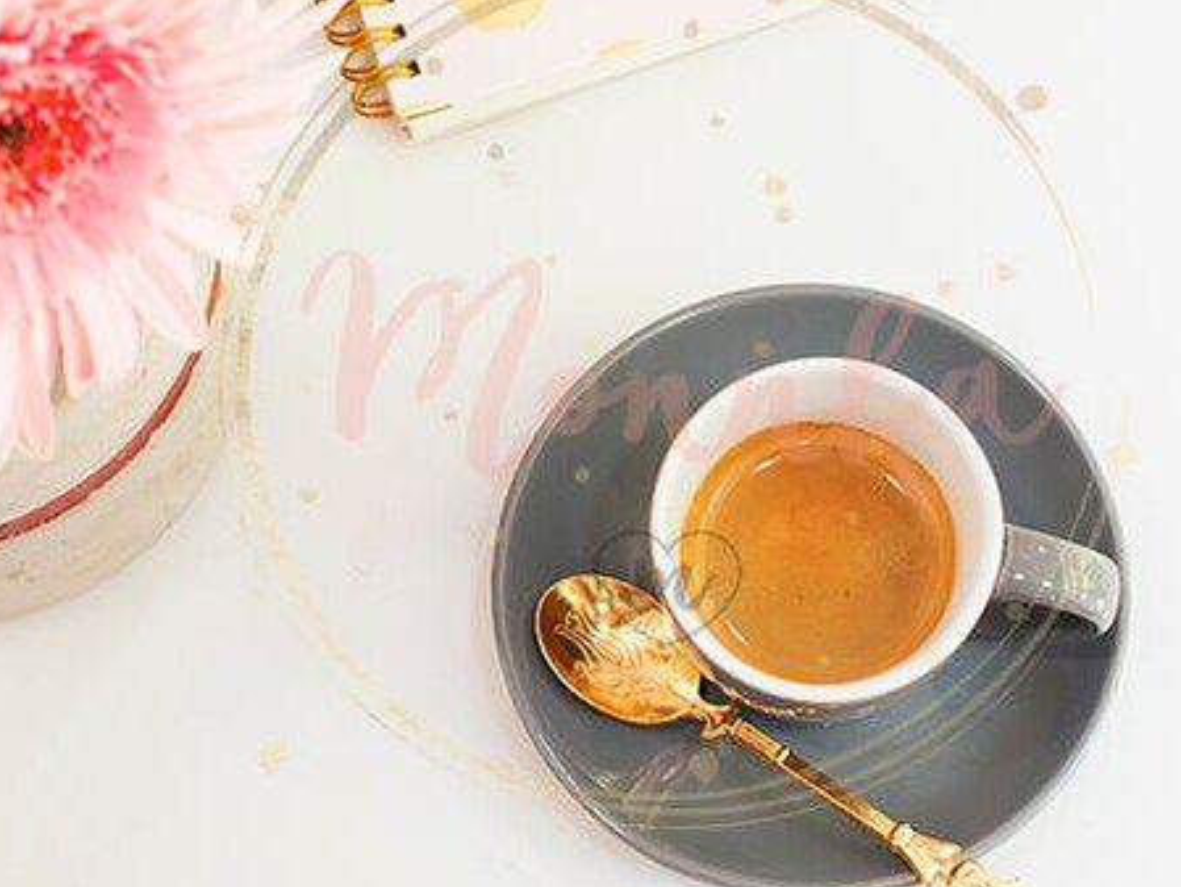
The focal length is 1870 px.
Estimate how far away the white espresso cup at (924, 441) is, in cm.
52.8
